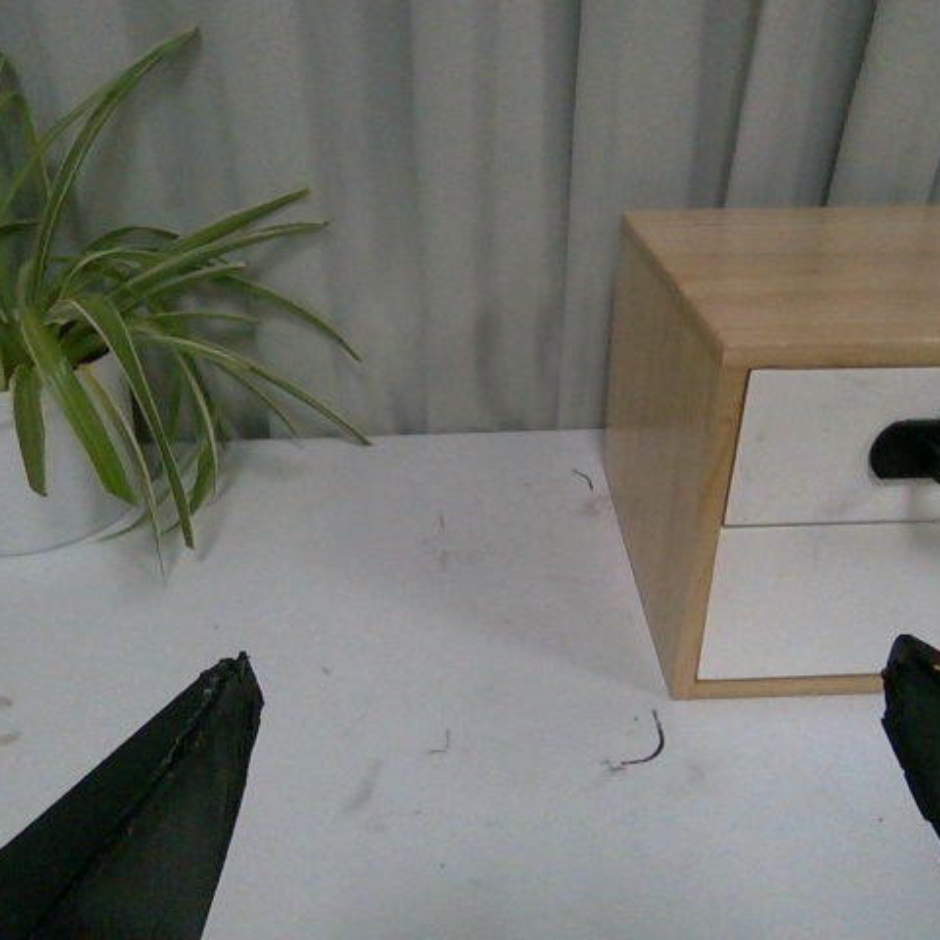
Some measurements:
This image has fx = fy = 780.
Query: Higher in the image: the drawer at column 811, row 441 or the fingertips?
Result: the drawer at column 811, row 441
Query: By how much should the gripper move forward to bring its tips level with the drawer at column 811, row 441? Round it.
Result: roughly 0.22 meters
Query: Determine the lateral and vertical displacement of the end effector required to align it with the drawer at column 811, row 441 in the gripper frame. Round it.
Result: right: 0.14 meters, down: 0.09 meters
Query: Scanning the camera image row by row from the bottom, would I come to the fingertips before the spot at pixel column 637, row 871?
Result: no
